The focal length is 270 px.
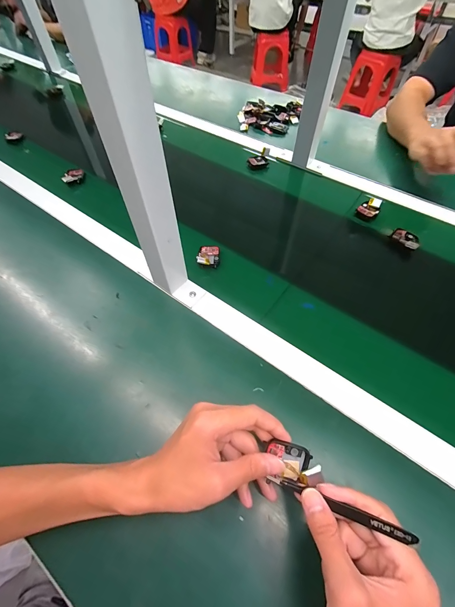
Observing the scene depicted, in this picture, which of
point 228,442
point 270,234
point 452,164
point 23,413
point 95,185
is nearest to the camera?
point 228,442

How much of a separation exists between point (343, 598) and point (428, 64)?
108.0 centimetres

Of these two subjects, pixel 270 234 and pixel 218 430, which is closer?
pixel 218 430

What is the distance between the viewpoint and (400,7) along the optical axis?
1.75 meters

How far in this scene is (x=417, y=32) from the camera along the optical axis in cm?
189.2

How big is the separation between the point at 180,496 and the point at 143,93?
33.4 cm

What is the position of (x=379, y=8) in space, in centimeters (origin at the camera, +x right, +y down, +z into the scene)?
(99.3, -192.8, 177.8)

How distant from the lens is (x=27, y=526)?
246 mm

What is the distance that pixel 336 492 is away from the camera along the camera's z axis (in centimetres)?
23.2

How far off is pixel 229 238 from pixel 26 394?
0.53m

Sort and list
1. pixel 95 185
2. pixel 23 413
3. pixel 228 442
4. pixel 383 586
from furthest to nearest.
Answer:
pixel 95 185, pixel 23 413, pixel 228 442, pixel 383 586

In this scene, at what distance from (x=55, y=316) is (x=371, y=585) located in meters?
0.45

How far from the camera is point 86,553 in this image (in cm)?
25.7

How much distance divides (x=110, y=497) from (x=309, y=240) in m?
0.87

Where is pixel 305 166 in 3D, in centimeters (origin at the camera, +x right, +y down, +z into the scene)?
(17.5, -30.8, 61.3)

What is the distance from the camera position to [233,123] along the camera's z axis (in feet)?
2.59

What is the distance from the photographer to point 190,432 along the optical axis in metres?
0.24

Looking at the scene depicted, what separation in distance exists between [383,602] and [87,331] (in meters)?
0.41

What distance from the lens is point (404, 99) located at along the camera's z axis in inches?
25.51

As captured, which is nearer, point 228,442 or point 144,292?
point 228,442

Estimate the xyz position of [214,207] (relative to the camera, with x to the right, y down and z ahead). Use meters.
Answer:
(-0.030, -0.217, 0.616)

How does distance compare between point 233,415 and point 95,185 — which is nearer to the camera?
point 233,415

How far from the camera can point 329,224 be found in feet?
2.91
